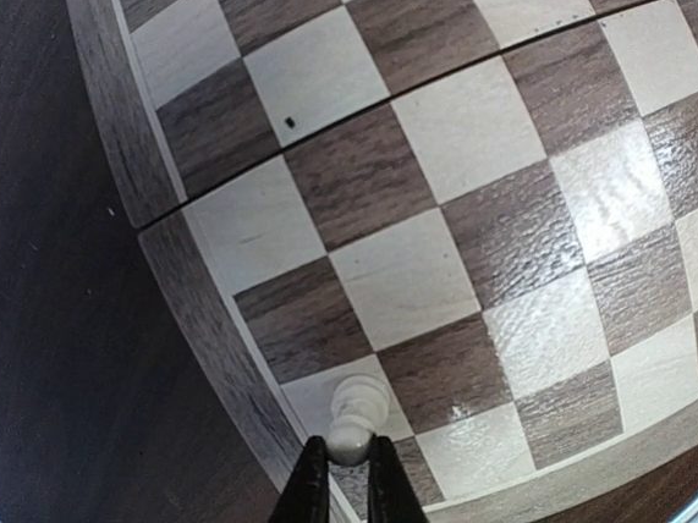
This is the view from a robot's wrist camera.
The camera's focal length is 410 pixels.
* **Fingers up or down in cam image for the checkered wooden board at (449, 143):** Up.
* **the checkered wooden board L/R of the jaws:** Right.
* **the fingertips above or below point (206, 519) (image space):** Above.
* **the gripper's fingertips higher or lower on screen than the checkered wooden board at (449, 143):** Lower.
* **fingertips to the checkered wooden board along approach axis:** 1.4 inches.
